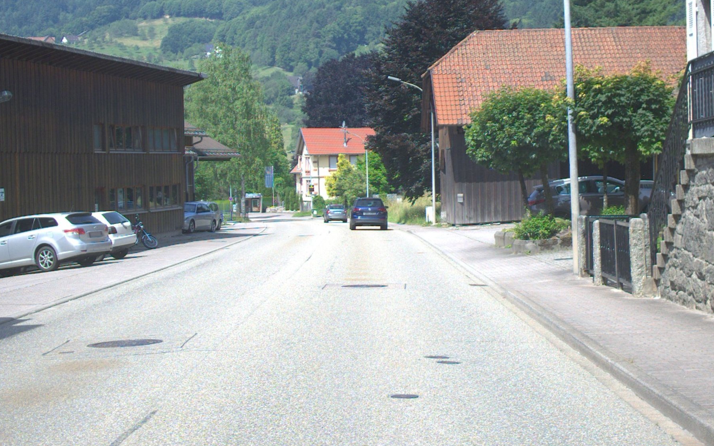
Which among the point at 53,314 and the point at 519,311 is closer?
the point at 519,311

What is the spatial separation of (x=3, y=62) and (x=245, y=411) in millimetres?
34804

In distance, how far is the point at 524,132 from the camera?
104 ft

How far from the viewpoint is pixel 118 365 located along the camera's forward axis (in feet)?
41.9

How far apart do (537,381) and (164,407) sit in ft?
10.9

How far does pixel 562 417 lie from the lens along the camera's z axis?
9.82 m

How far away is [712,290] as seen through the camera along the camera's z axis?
1588 centimetres

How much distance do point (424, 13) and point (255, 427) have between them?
6729 centimetres

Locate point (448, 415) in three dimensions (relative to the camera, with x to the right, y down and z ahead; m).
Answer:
(0.66, 1.36, 9.75)

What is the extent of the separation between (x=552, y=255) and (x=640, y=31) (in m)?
36.3

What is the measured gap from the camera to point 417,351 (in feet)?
44.8

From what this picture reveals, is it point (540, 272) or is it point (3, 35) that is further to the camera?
point (3, 35)

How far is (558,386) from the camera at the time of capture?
11.2 metres

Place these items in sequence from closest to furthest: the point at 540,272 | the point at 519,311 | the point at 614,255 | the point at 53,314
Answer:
the point at 519,311, the point at 53,314, the point at 614,255, the point at 540,272

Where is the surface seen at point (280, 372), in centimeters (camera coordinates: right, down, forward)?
(-68, 130, 1202)

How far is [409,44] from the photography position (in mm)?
77613

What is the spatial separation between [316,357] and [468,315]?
5.04m

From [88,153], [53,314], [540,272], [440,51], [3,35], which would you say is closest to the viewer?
[53,314]

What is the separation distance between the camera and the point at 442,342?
14638mm

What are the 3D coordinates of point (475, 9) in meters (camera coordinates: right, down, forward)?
(6.56, -11.72, 75.25)

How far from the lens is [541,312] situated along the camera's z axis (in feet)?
58.2

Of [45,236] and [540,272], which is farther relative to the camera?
[45,236]

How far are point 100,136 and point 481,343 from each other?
122 ft
